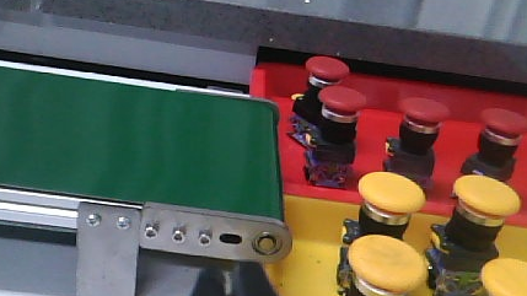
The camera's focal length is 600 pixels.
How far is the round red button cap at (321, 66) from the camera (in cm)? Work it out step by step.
Real size ≈ 3.6 cm
Edge pixels: (306, 61), (347, 75)
Apparent size = √((347 − 306)² + (75 − 61)²) = 43 px
Depth = focal length × real size / apparent size = 600 × 3.6 / 43 = 50.2 cm
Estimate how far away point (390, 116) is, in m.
0.626
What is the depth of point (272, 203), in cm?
33.4
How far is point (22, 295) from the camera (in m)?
0.346
